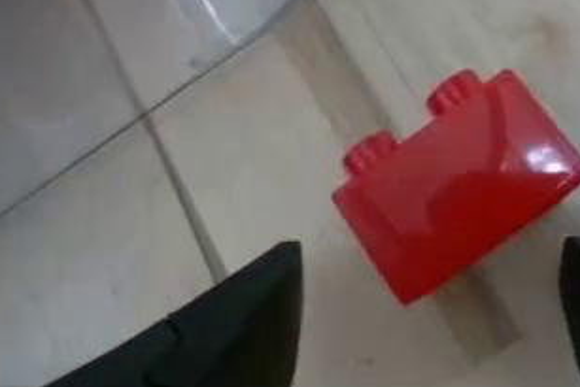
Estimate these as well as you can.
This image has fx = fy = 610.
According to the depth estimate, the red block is 0.08 m from the camera.
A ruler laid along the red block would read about 0.03 m.
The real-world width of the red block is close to 0.02 m.
